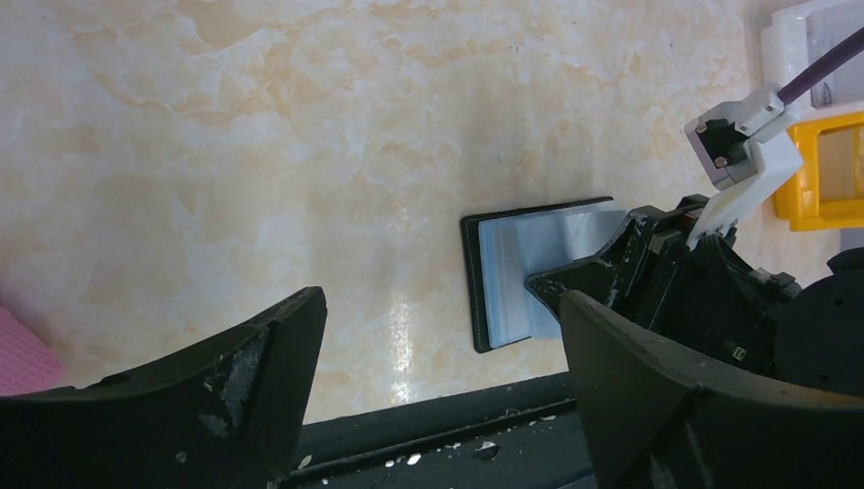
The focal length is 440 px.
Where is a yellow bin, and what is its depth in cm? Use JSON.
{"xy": [838, 211], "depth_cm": 51.1}
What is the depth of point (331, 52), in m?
0.277
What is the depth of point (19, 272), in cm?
21.1
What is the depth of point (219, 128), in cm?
24.9
